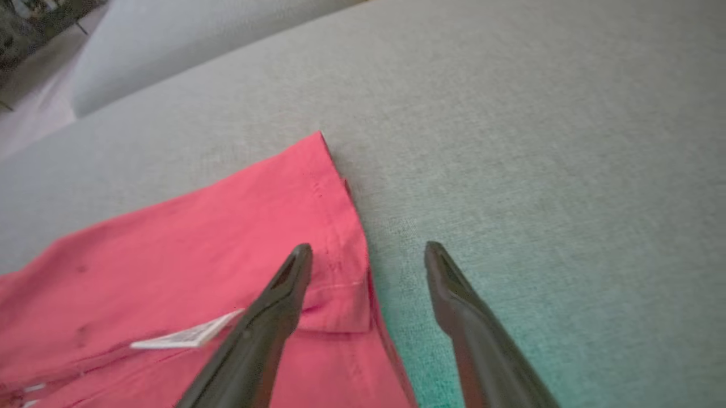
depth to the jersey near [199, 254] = 149 mm.
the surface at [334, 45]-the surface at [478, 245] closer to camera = The surface at [478, 245].
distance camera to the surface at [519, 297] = 120 mm.
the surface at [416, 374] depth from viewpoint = 117 mm.
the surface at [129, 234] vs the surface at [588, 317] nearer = The surface at [588, 317].
